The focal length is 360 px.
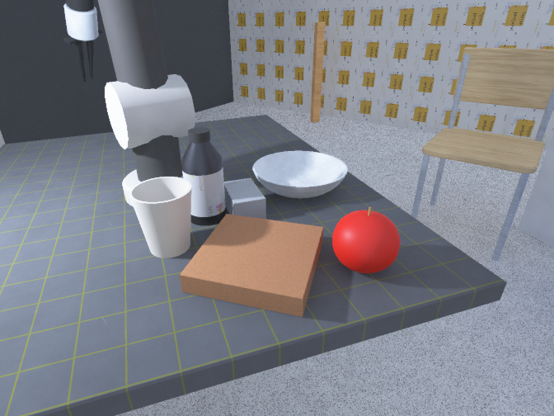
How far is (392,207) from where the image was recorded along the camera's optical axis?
581 millimetres

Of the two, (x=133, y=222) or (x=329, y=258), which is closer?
(x=329, y=258)

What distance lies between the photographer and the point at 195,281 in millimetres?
390

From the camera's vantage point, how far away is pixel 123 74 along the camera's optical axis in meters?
0.50

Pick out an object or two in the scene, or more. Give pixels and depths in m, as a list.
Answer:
- bowl (299,173): 0.680 m
- bottle (204,178): 0.495 m
- cup (166,215): 0.423 m
- box (256,263): 0.410 m

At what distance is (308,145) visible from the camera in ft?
2.76

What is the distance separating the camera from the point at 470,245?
72.33 inches

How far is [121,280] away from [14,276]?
136 millimetres

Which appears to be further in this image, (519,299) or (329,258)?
(519,299)

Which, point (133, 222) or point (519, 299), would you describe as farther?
point (519, 299)

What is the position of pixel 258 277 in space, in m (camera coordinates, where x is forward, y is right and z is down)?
(0.389, -0.020, 0.075)

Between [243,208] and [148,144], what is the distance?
0.18 m

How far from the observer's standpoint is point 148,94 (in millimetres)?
508

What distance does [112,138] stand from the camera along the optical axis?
0.90 meters

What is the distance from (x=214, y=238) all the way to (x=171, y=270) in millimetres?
65

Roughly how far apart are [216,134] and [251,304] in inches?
24.75

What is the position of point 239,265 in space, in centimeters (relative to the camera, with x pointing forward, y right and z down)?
(40.7, -4.3, 6.5)

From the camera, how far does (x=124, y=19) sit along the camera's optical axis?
0.47 meters
